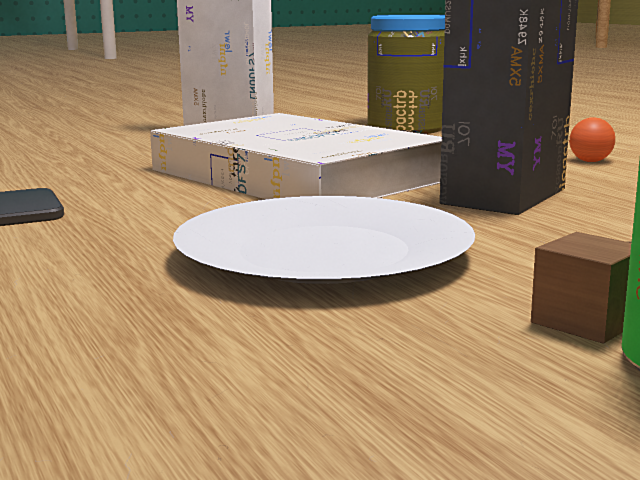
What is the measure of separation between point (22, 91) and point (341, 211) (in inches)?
37.74

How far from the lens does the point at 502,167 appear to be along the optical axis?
59.6 cm

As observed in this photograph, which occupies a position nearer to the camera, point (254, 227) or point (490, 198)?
point (254, 227)

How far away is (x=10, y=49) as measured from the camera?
2.36 meters

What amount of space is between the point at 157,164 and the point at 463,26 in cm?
30.3

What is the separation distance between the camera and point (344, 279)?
0.46 meters

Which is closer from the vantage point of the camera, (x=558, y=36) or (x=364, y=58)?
(x=558, y=36)

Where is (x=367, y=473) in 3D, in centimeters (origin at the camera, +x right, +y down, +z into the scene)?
(1.6, 7.7, 28.2)

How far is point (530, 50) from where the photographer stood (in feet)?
1.87

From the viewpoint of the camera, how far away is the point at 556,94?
62.4 centimetres

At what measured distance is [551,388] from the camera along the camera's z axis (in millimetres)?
341

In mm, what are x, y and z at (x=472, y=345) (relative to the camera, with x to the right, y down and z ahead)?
(68, 47, 382)

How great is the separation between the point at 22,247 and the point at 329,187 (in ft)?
0.69

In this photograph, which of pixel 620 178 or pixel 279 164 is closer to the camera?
pixel 279 164

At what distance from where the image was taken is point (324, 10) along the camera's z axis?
3.65 metres

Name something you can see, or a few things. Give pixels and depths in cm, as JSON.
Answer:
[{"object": "block", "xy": [581, 286], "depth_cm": 38.4}, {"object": "plate", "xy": [324, 238], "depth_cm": 53.4}]

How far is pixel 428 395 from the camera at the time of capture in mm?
336

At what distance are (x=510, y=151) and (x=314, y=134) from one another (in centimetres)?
19.2
